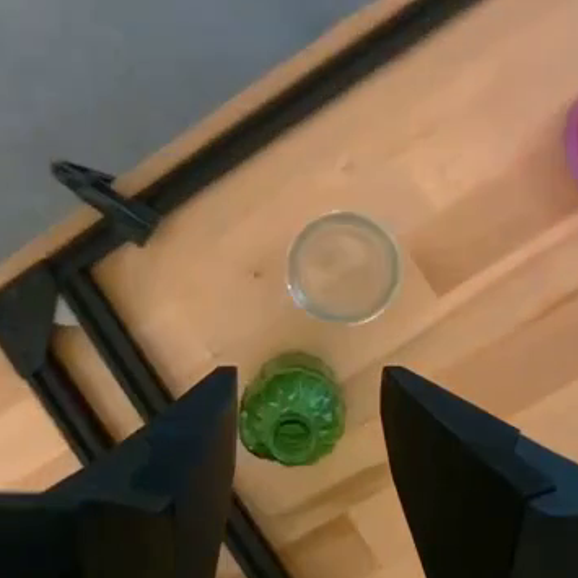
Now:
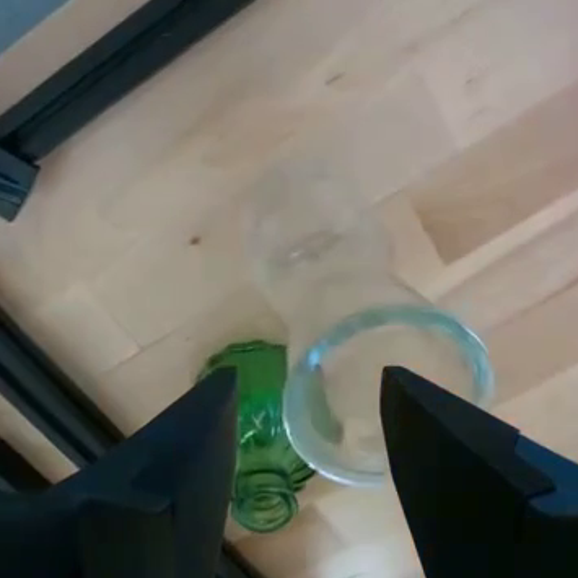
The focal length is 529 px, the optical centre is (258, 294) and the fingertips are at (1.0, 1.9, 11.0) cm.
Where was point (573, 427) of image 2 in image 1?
[574, 446]
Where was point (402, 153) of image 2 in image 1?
[397, 215]
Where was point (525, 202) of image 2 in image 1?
[492, 250]
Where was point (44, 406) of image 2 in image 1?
[142, 390]
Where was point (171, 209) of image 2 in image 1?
[242, 252]
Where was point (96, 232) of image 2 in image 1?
[192, 265]
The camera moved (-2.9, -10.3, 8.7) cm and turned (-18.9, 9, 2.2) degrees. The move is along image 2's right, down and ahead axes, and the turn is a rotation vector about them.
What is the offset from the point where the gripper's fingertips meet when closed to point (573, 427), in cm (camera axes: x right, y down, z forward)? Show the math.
In image 1: (574, 446)
Lens distortion: small
Corrected for the turn = (574, 446) rotated by (18.9, -9, -2.2) degrees = (463, 253)
Parallax in y = 253 - 427 = -174 px
Pixels from centre = 253 - 294 = -41 px
Depth = (focal length * move down - pixels from centre * move ahead) / parallax = (529 * (-10.3) - (-41) * 8.7) / (-174) = (-5448.7 - (-356.7)) / (-174) = -5092 / (-174) = 29.3 cm
Right of the camera: about 17.7 cm
Down from the camera: about 7.4 cm
Offset = (right, down, depth) - fingertips = (17.7, 7.4, 29.3) - (1.0, 1.9, 11.0) = (16.7, 5.5, 18.3) cm
Between the fingers? no
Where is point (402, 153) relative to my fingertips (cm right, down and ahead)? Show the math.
In image 1: (397, 215)
Lens distortion: small
Corrected for the turn = (397, 215) rotated by (18.9, -9, -2.2) degrees = (314, 21)
Parallax in y = 21 - 153 = -132 px
Pixels from centre = 21 - 294 = -273 px
Depth = (focal length * move down - pixels from centre * move ahead) / parallax = (529 * (-10.3) - (-273) * 8.7) / (-132) = (-5448.7 - (-2375.1)) / (-132) = -3073.6 / (-132) = 23.3 cm
Right of the camera = (x - centre x) * depth / focal length = (402 - 258) * 23.3 / 529 = 6.3 cm
Down from the camera = (y - centre y) * depth / focal length = (153 - 294) * 23.3 / 529 = -6.2 cm
Offset = (right, down, depth) - fingertips = (6.3, -6.2, 23.3) - (1.0, 1.9, 11.0) = (5.3, -8.1, 12.3) cm
Between the fingers? no
